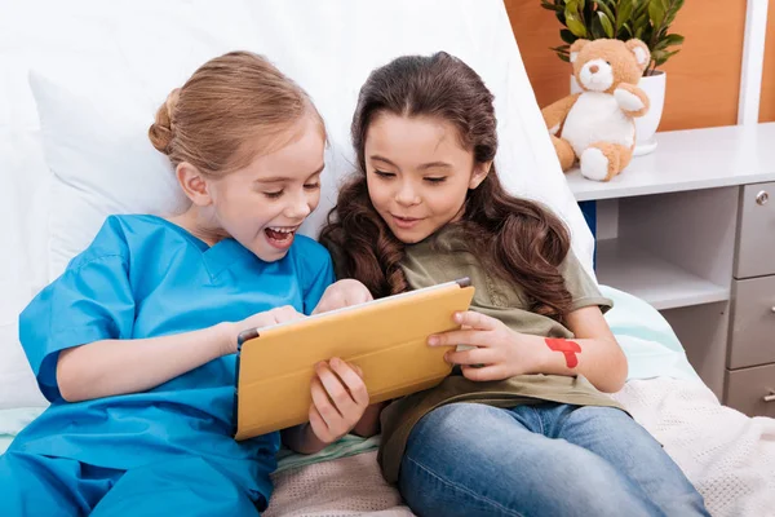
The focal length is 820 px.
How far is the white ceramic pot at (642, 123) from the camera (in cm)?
189.1
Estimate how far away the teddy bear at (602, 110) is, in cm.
173.9
